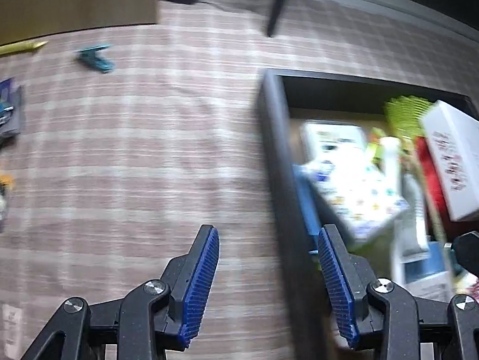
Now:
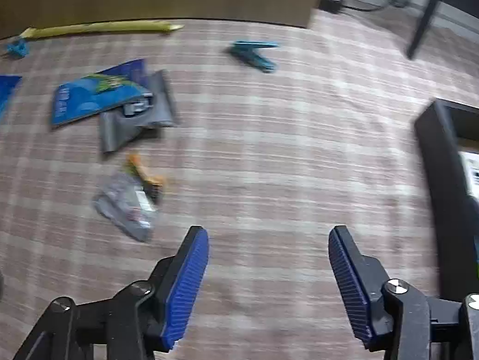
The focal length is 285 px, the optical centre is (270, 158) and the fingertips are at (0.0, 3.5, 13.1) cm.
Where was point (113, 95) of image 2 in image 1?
out of view
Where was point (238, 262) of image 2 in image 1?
[61, 248]
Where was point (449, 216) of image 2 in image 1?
[280, 197]
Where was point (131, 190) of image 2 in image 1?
out of view
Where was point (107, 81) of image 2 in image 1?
out of view
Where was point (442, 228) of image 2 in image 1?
[278, 212]
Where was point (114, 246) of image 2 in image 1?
out of view
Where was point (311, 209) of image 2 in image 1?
[123, 197]
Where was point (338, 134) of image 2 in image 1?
[160, 122]
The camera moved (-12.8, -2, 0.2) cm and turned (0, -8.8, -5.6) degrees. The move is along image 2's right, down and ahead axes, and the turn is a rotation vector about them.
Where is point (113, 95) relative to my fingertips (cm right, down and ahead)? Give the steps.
Same point in image 1: out of view, so can't triangulate
Depth ≈ 24.2 cm
Right of the camera ≈ -15.2 cm
Down from the camera ≈ -6.1 cm
From the fingertips = (right, down, depth) − fingertips = (-15.2, -6.1, 24.2) − (0.0, 3.5, 13.1) = (-15.2, -9.6, 11.1) cm
Between the fingers? no
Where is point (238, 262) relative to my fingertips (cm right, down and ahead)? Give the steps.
Same point in image 1: (61, 248)
Lens distortion: too large to triangulate
Depth ≈ 20.6 cm
Right of the camera ≈ -2.4 cm
Down from the camera ≈ 7.9 cm
From the fingertips = (right, down, depth) − fingertips = (-2.4, 7.9, 20.6) − (0.0, 3.5, 13.1) = (-2.4, 4.4, 7.5) cm
Between the fingers? no
